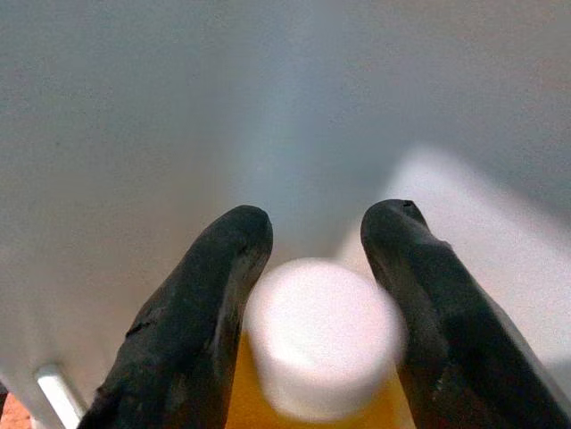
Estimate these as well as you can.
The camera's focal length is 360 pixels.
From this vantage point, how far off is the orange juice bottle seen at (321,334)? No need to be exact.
Approx. 7 cm
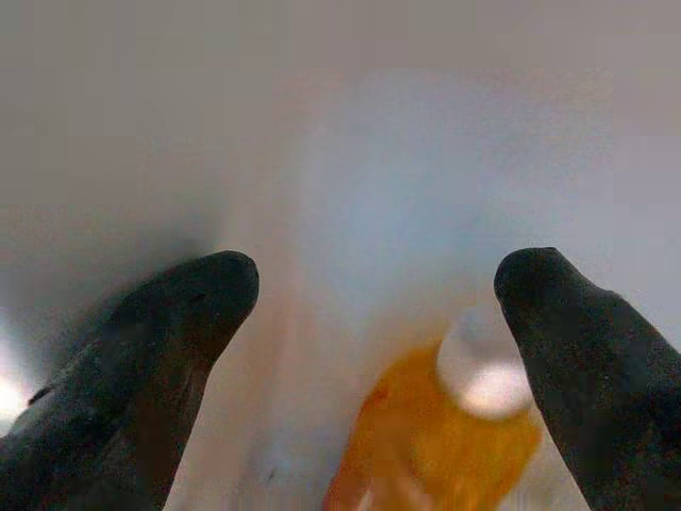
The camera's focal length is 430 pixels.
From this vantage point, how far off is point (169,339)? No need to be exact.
Approx. 6 cm
